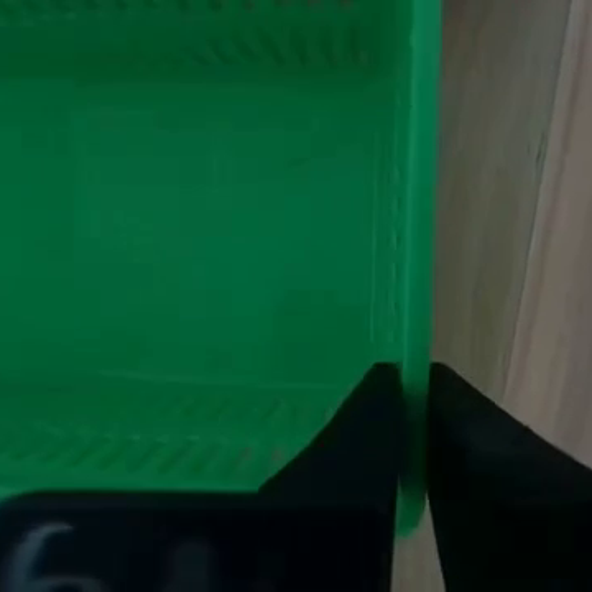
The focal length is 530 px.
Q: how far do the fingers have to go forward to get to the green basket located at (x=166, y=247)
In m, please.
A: 0.115 m.
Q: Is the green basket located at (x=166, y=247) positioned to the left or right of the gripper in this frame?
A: Left.
